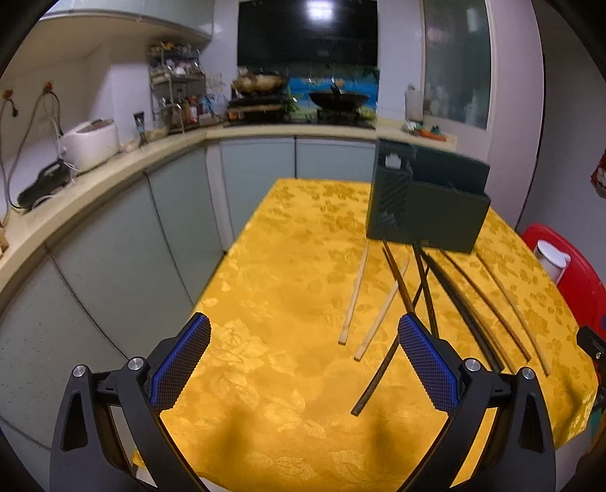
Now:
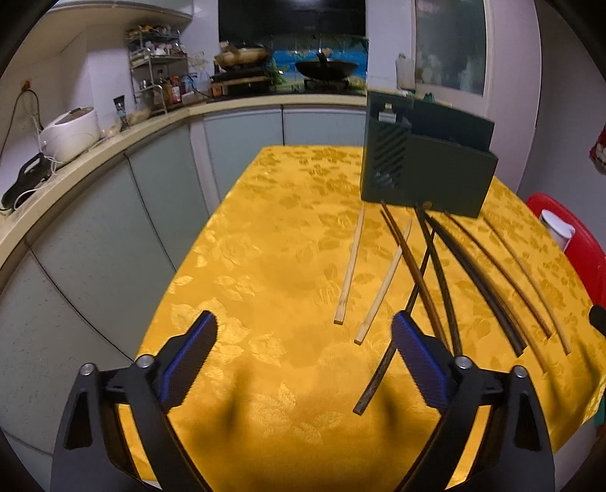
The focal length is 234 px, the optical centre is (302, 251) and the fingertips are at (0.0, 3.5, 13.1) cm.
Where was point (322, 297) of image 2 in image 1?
[329, 322]
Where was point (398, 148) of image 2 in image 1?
[400, 194]
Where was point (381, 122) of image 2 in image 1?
[387, 169]
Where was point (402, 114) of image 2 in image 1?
[406, 161]
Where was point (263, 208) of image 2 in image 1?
[279, 241]
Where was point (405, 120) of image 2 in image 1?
[408, 167]
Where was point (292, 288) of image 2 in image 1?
[304, 313]
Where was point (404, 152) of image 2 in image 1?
[406, 198]
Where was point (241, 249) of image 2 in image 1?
[260, 278]
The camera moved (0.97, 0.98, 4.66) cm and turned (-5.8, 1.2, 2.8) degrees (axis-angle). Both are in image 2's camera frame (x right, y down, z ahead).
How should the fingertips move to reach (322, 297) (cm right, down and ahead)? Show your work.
Match in image 1: (329, 322)
Lens distortion: small
Without the rotation = (329, 322) rotated by (5.8, -1.2, -2.8) degrees = (326, 295)
Disparity in x = 326 − 322 = 4 px, too small to triangulate
Estimated depth ≈ 21.0 cm
Right of the camera = (x − centre x) × depth / focal length = (322 − 302) × 21.0 / 234 = 1.8 cm
Down from the camera = (y − centre y) × depth / focal length = (297 − 251) × 21.0 / 234 = 4.1 cm
Offset = (right, down, depth) − fingertips = (1.8, 4.1, 21.0) − (0.0, 3.5, 13.1) = (1.8, 0.6, 7.9) cm
Between the fingers? no
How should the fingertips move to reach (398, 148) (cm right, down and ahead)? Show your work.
Match in image 1: (400, 194)
Lens distortion: too large to triangulate
Estimated depth ≈ 26.9 cm
Right of the camera ≈ 12.7 cm
Down from the camera ≈ -13.7 cm
Offset = (right, down, depth) − fingertips = (12.7, -13.7, 26.9) − (0.0, 3.5, 13.1) = (12.7, -17.2, 13.8) cm
Between the fingers? no
